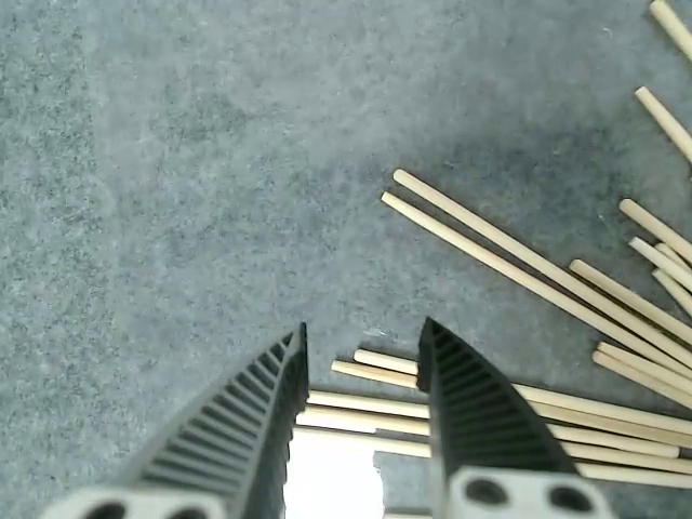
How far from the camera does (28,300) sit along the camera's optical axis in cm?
25.1

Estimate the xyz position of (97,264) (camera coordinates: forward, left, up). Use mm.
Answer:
(245, 123, -1)

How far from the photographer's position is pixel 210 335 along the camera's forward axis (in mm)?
238

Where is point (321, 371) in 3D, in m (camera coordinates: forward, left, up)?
(0.231, 0.011, -0.052)

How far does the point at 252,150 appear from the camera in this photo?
0.763 feet

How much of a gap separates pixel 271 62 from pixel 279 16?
0.069ft

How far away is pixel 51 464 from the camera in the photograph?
25.3 centimetres

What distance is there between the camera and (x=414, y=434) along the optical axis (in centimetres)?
22.6

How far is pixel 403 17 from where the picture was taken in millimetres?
221

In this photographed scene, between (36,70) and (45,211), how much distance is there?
0.071 metres

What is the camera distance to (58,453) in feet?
0.827

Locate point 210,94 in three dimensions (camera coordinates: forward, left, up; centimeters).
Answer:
(23.5, 6.4, 8.0)

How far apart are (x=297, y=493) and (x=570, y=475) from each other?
7.22 inches

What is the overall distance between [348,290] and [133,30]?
0.164 metres

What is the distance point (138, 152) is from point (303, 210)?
87 millimetres

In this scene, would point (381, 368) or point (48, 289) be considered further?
point (48, 289)

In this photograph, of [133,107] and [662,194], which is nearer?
[662,194]

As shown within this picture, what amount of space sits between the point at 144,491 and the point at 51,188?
21.9 centimetres

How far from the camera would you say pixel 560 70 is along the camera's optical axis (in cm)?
21.2

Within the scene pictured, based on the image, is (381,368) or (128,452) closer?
(381,368)

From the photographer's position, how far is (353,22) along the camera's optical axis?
224 millimetres
